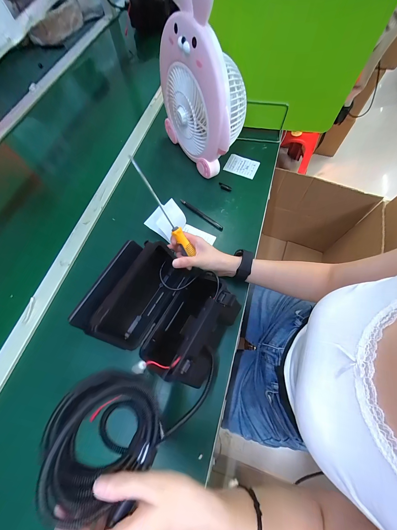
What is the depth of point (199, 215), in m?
0.538
